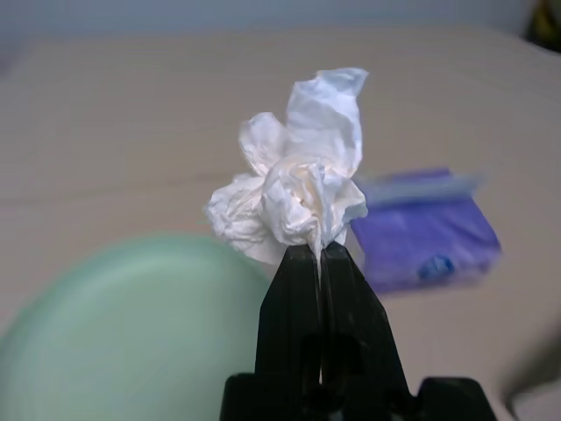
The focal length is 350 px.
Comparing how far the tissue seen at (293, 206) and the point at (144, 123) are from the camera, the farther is the point at (144, 123).
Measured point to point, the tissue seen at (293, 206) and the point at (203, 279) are 18 centimeters apart.
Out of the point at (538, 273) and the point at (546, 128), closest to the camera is the point at (538, 273).
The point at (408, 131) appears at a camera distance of 50 centimeters.
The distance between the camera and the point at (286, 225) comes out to 12 centimeters.
